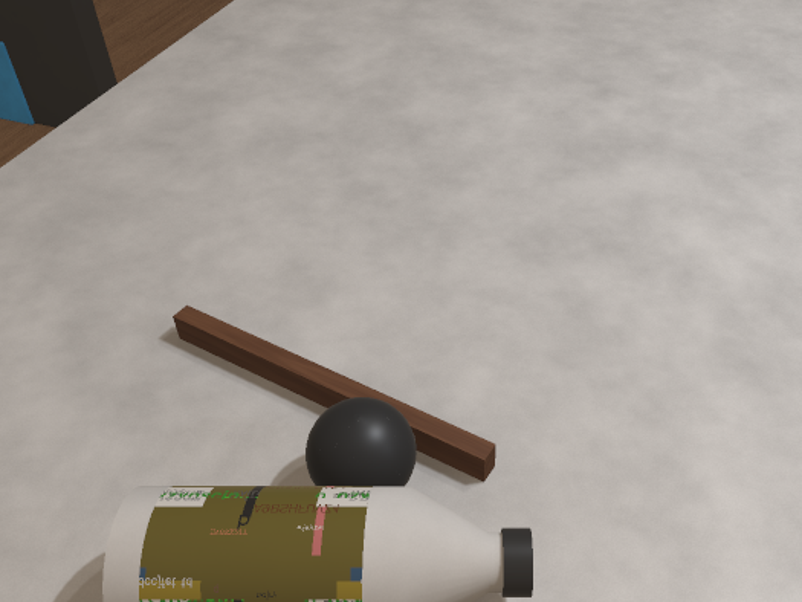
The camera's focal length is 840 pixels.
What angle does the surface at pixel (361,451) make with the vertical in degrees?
52
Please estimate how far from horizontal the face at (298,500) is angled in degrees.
21
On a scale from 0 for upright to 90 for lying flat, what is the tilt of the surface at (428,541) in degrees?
57
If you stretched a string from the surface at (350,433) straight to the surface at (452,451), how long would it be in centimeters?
6.7
